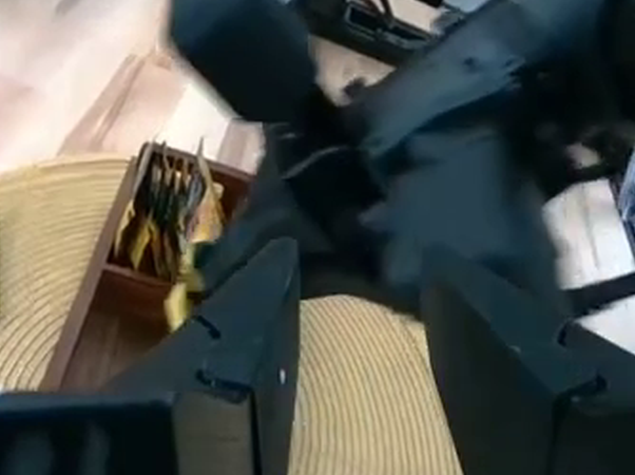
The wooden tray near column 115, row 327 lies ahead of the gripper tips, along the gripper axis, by 0.191 m.
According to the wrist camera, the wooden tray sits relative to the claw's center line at 0.147 m down.
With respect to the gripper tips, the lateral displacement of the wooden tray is 0.121 m left.
